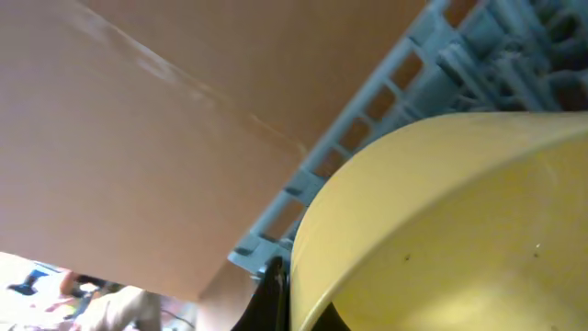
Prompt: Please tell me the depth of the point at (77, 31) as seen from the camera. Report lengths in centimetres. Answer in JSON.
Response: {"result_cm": 38.6}

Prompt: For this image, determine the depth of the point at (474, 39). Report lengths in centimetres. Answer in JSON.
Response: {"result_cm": 28.1}

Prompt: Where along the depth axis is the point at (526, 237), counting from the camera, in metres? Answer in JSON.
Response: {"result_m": 0.124}

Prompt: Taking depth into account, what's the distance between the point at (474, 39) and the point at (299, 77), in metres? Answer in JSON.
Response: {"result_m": 0.252}

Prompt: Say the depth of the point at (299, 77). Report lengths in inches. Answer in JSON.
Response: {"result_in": 18.6}

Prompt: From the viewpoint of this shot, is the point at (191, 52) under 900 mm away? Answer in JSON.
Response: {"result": true}

